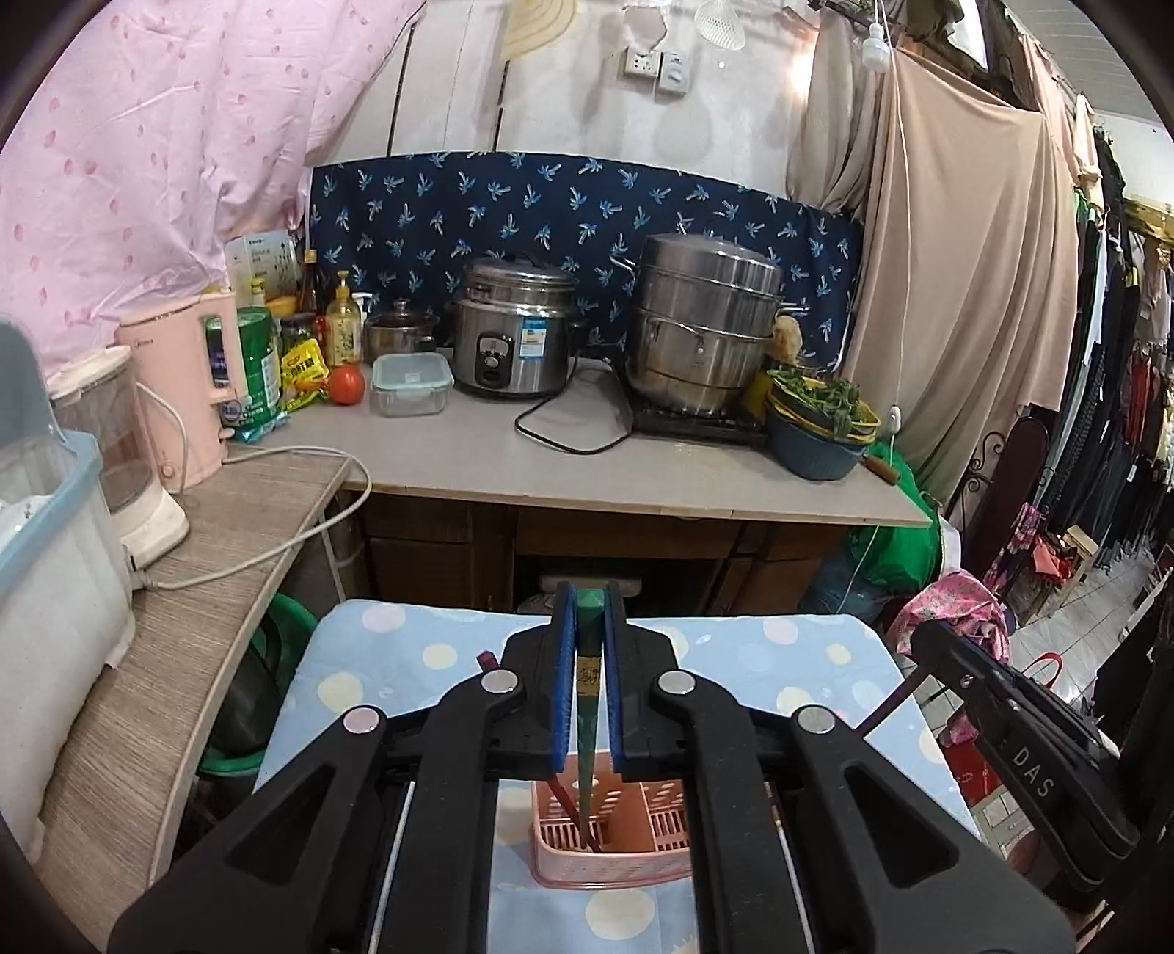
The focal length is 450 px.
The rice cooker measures 0.228 metres across.
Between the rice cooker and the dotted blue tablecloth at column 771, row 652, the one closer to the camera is the dotted blue tablecloth.
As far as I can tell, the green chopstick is 0.111 metres from the camera.
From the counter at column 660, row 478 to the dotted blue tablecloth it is 0.330 metres.
